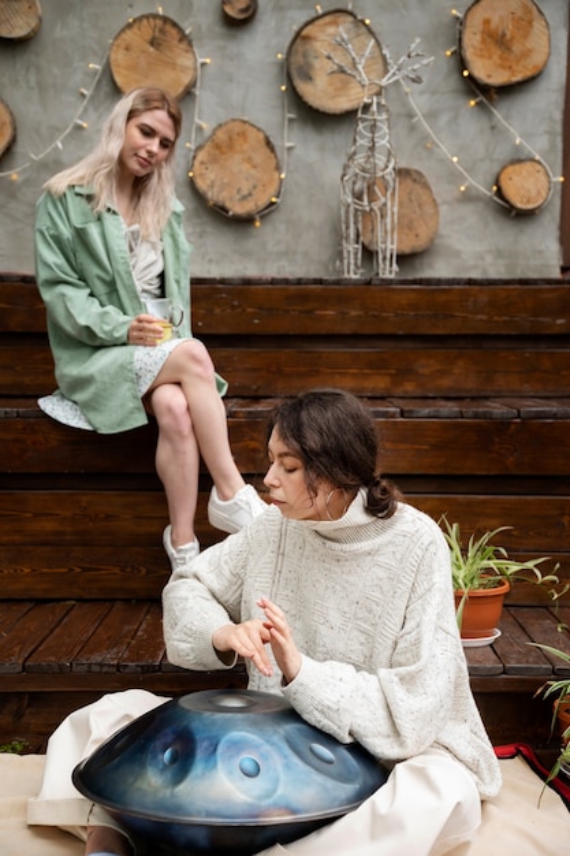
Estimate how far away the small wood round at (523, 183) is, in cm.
432.8
